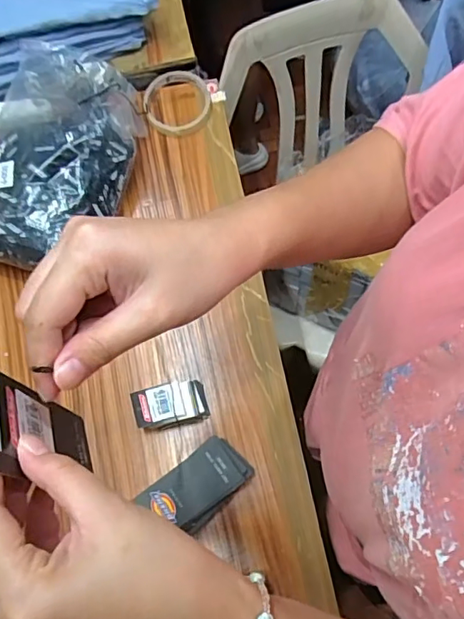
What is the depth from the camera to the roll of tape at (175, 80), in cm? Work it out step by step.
Edge pixels: (142, 103), (212, 103)
Real span across the line of sight ≈ 8.7 cm
Span in the image = 212 - 142 = 70 px
Focal length ≈ 510 px
Distance = focal length * real span / span in the image = 510 * 8.7 / 70 = 63.4 cm
